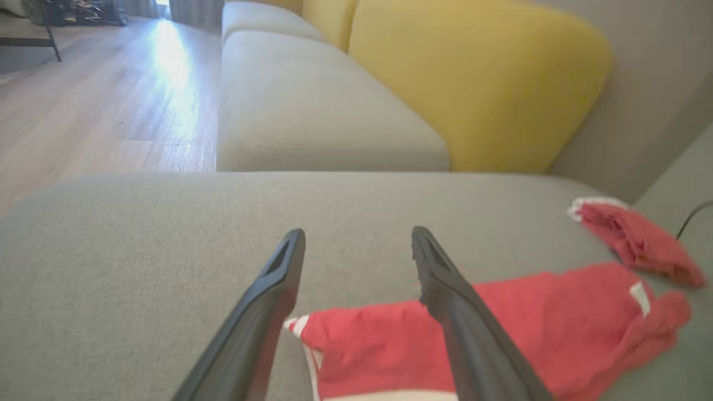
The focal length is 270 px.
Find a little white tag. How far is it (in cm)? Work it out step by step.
Location: (637, 291)
Endpoints: (634, 284), (648, 313)
Apparent span = √((648 - 634)² + (313 - 284)²) = 32 px
Real span ≈ 3.3 cm
Distance = focal length · real span / apparent span = 270 · 3.3 / 32 = 27.8 cm
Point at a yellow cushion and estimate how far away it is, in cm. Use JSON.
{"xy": [496, 65], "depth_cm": 63.3}
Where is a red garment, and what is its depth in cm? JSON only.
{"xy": [587, 323], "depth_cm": 26.0}
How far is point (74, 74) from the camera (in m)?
1.345
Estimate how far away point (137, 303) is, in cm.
22.0
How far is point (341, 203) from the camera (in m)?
0.370
